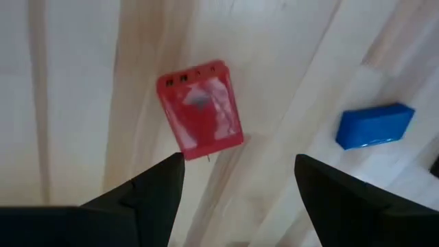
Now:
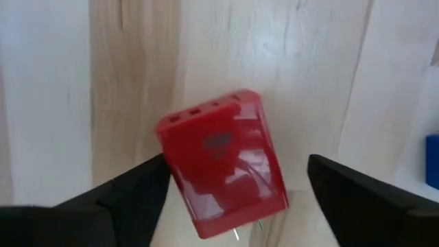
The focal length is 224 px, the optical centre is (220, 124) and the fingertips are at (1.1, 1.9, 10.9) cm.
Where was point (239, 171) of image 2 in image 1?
[212, 121]
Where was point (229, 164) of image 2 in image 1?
[206, 117]
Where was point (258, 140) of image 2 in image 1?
[226, 102]
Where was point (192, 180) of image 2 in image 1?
[183, 124]
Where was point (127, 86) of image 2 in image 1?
[146, 43]
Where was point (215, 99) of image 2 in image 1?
[201, 66]
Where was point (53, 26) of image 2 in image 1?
out of view
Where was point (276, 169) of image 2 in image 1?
[237, 120]
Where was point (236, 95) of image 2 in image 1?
[214, 66]
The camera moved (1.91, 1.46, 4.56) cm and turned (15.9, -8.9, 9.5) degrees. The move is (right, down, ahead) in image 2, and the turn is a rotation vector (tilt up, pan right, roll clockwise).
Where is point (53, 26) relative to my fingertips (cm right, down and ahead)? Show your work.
Match in image 1: out of view, so can't triangulate
Depth by eye ≈ 9.6 cm
Right of the camera = (x - centre x) × depth / focal length = (53 - 220) × 9.6 / 224 = -7.2 cm
Down from the camera = (y - centre y) × depth / focal length = (26 - 124) × 9.6 / 224 = -4.2 cm
From the fingertips = (right, down, depth) - fingertips = (-7.2, -4.2, 9.6) - (1.1, 1.9, 10.9) = (-8.3, -6.1, -1.3) cm
Would closing now pinch that exact spot? no
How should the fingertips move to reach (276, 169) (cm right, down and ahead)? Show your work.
Match in image 1: (237, 120)
Lens distortion: small
Without the rotation = (237, 120) rotated by (-15.9, 8.9, -9.5) degrees = (278, 178)
Shift in y = 178 - 169 = 9 px, too small to triangulate
Depth by eye ≈ 9.7 cm
Right of the camera = (x - centre x) × depth / focal length = (276 - 220) × 9.7 / 224 = 2.4 cm
Down from the camera = (y - centre y) × depth / focal length = (169 - 124) × 9.7 / 224 = 1.9 cm
From the fingertips = (right, down, depth) - fingertips = (2.4, 1.9, 9.7) - (1.1, 1.9, 10.9) = (1.3, 0.0, -1.2) cm
Would closing now pinch that exact spot? yes
